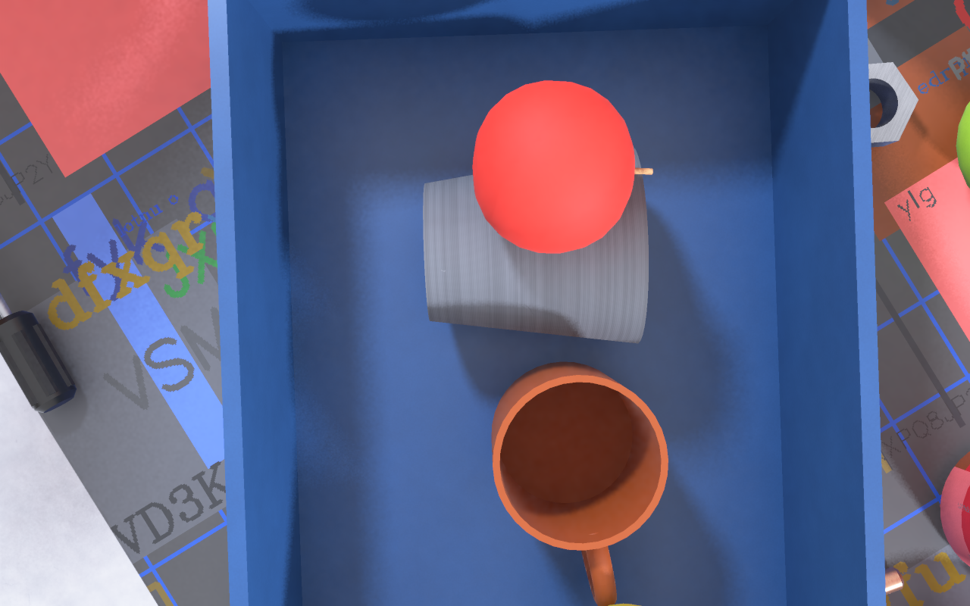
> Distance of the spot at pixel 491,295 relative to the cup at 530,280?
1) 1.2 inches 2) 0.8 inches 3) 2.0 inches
2
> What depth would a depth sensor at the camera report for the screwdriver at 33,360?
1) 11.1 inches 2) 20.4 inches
2
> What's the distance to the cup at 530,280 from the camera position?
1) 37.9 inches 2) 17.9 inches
2
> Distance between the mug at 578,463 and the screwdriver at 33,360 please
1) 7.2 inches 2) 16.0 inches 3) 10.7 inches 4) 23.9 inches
3
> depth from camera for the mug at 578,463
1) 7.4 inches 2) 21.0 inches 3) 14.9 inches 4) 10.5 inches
2
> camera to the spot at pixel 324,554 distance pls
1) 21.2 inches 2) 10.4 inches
1
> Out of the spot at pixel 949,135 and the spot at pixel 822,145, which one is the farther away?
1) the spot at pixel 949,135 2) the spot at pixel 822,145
1
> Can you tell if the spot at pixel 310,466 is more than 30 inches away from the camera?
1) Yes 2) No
2
